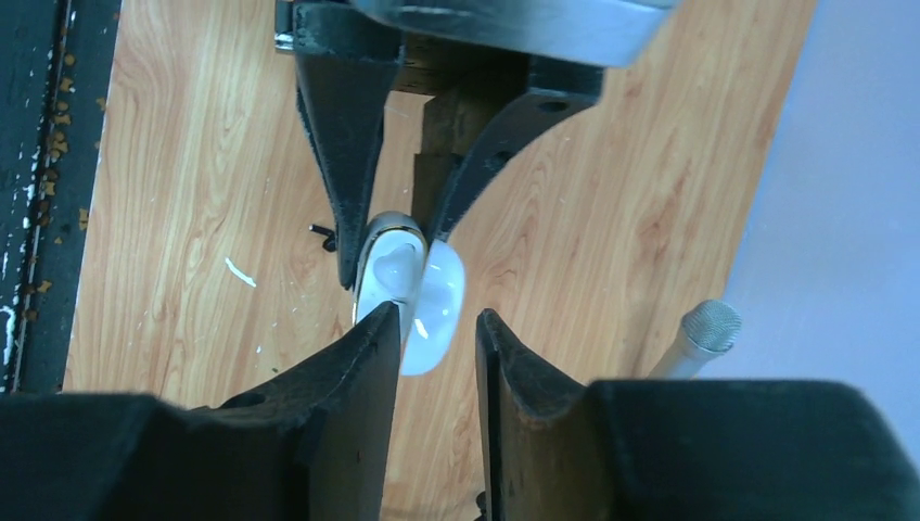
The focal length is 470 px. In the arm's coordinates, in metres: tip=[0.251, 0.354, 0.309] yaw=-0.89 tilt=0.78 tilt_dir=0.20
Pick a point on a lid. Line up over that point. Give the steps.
Lid: pixel (435, 314)
Spot straight below the gripper: (415, 297)
Gap right in the image: about 0.005 m
Gap up in the image: about -0.005 m
Image right, in the arm's axes = (cos(yaw), sin(yaw)) = (cos(-0.89), sin(-0.89)) = (0.629, -0.777)
Image up, in the arm's axes = (-sin(yaw), cos(yaw)) = (0.777, 0.629)
Move = gap right * image right + gap up * image up = 0.005 * (0.629, -0.777) + (-0.005) * (0.777, 0.629) = (-0.001, -0.007) m
Goal = tip + move = (0.251, 0.354) + (-0.001, -0.007) = (0.250, 0.347) m
Distance to move = sqrt((-0.001)^2 + (-0.007)^2) = 0.007 m
Already lined up (within 0.02 m)? 0.007 < 0.02, so yes
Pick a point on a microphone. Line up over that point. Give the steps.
Microphone: pixel (705, 326)
Spot straight below the gripper: (415, 297)
Gap right in the image: about 0.323 m
Gap up in the image: about -0.101 m
Image right, in the arm's axes = (cos(yaw), sin(yaw)) = (cos(-0.89), sin(-0.89)) = (0.629, -0.777)
Image up, in the arm's axes = (-sin(yaw), cos(yaw)) = (0.777, 0.629)
Move = gap right * image right + gap up * image up = 0.323 * (0.629, -0.777) + (-0.101) * (0.777, 0.629) = (0.125, -0.315) m
Goal = tip + move = (0.251, 0.354) + (0.125, -0.315) = (0.376, 0.039) m
Distance to move = sqrt(0.125^2 + (-0.315)^2) = 0.339 m
Already lined up (within 0.02 m)? 0.339 >= 0.02, so no
